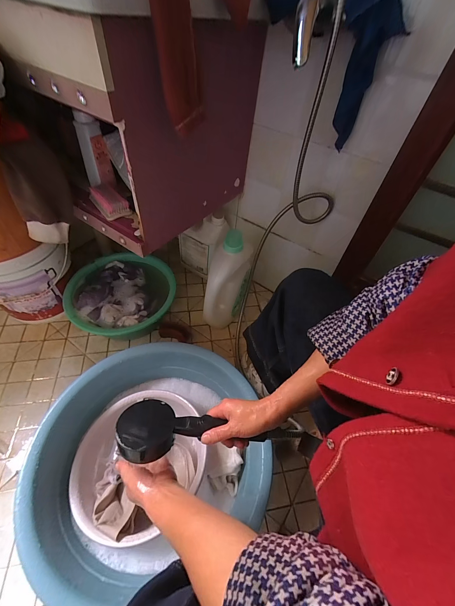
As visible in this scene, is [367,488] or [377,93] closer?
[367,488]

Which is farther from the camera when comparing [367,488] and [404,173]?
[404,173]

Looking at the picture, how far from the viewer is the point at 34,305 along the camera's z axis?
0.838 m

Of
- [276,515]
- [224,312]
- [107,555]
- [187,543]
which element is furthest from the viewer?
[224,312]

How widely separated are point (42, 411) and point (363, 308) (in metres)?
0.889

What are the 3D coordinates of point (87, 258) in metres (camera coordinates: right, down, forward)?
(-0.642, -0.204, 1.169)

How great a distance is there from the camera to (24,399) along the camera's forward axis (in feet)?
2.518

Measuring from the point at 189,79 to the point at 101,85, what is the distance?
15.6 cm

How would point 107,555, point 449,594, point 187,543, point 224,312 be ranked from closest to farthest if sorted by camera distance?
point 449,594 → point 187,543 → point 107,555 → point 224,312

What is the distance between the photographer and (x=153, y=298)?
0.905m

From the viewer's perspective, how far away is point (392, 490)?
0.562 feet

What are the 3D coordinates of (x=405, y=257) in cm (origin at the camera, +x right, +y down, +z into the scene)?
(44.1, -11.2, 63.0)

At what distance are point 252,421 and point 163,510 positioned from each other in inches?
6.27

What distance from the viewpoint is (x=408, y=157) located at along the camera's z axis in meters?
0.516

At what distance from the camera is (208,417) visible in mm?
407

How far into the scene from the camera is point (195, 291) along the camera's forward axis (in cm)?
107.4

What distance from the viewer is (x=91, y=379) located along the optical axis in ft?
2.023

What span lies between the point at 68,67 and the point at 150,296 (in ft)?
2.004

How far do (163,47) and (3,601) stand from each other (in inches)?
42.06

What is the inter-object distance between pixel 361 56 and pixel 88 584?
105.3 cm

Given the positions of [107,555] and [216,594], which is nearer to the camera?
[216,594]

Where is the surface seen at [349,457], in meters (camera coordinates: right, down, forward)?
(0.104, 0.131, 0.217)

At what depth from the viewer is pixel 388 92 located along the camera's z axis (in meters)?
0.550
